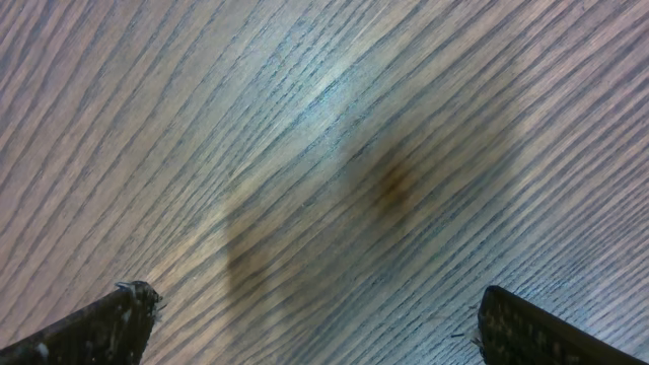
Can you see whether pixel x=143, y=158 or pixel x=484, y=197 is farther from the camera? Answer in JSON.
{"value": "pixel x=143, y=158"}
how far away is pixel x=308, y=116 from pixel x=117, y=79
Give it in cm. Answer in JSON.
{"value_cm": 9.1}
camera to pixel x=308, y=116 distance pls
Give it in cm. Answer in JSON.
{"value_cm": 13.8}
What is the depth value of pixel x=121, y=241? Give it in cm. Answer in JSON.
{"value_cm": 15.7}
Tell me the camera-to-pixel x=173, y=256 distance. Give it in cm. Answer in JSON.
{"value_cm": 15.4}
